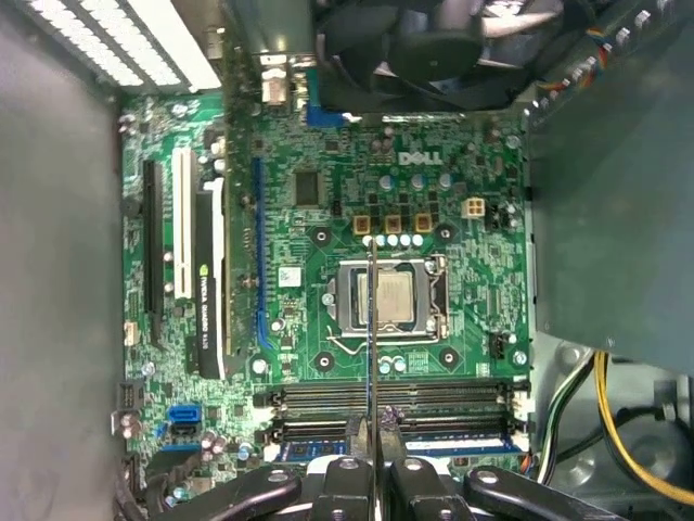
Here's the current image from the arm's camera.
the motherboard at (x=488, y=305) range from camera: 262 millimeters
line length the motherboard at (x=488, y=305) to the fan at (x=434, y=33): 164 millimeters
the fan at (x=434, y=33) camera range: 149 millimeters
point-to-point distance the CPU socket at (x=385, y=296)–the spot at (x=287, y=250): 65 millimeters
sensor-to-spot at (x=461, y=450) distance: 233 millimeters
